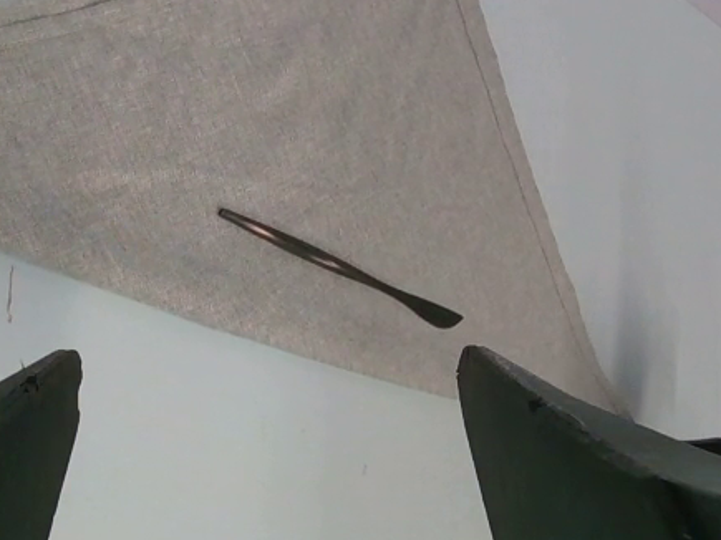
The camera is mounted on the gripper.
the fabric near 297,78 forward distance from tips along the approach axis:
26.1 cm
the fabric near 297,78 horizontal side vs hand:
right
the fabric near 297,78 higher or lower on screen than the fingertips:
higher
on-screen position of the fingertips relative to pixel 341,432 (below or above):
above
